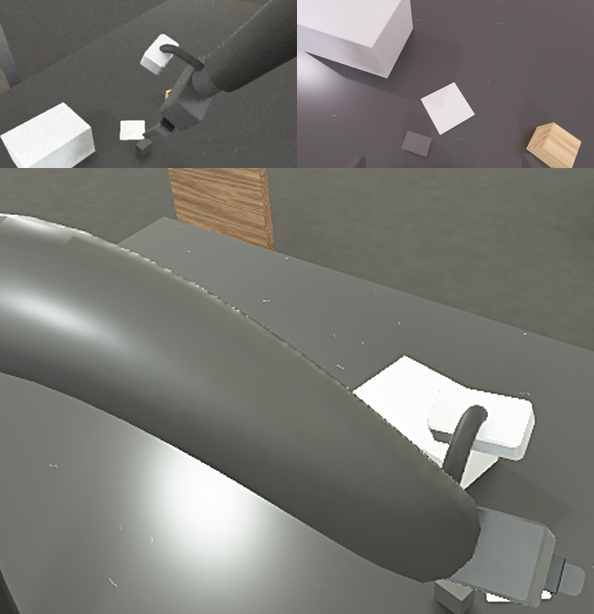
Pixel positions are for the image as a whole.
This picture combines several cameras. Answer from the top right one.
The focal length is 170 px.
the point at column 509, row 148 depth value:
22cm
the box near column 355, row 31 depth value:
18cm
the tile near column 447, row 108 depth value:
23cm
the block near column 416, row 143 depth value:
19cm
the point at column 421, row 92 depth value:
24cm
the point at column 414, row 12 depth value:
30cm
